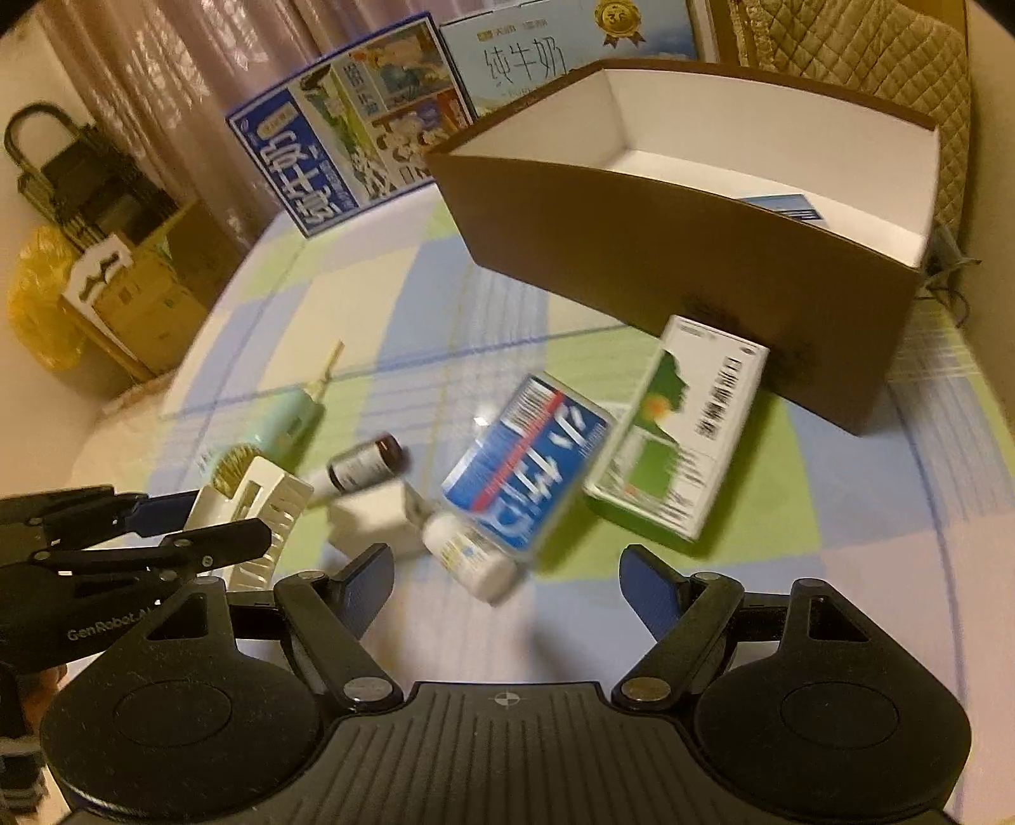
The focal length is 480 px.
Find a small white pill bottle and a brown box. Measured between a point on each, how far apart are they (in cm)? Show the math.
Small white pill bottle: at (467, 554), depth ≈ 22.5 cm
Brown box: at (597, 190), depth ≈ 22.9 cm
Difference in the image plane ≈ 20.2 cm
Depth difference = 22.9 − 22.5 = 0.4 cm
Straight-line distance = √(difference in the image plane² + depth difference²) = √(20.2² + 0.4²) = 20.2 cm
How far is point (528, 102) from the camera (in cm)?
34.6
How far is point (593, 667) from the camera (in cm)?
20.1
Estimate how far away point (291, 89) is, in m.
0.402
